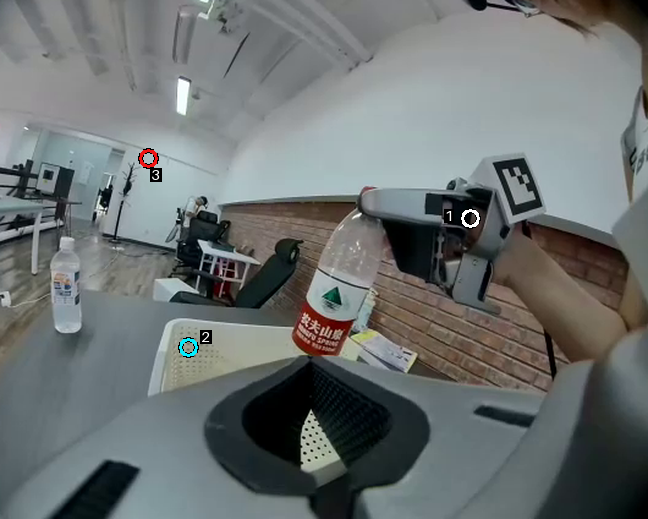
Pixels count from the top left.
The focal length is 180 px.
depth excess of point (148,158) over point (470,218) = 2.66 m
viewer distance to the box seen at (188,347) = 0.25 m
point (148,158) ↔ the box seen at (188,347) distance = 5.10 m
